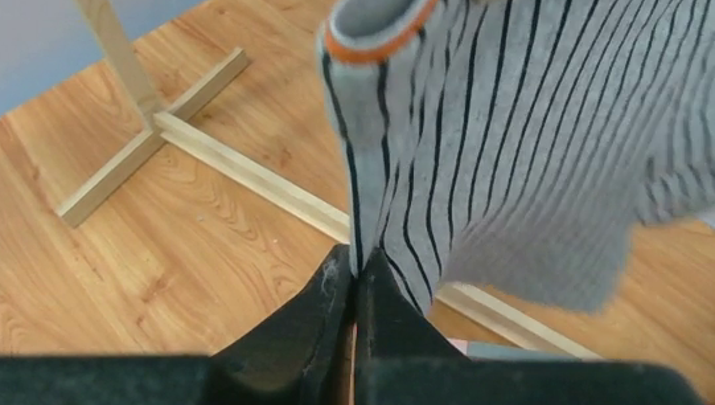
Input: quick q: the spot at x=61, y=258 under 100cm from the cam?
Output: Yes.
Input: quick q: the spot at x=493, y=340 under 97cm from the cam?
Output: Yes.
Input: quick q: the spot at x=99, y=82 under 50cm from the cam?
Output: No.
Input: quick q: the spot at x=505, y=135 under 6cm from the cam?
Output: No.
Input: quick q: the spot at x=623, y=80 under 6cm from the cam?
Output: No.
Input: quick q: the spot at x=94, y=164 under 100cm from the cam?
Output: Yes.
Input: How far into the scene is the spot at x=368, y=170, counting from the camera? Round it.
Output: 12cm.
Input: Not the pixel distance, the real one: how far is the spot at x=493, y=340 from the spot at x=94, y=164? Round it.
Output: 45cm.
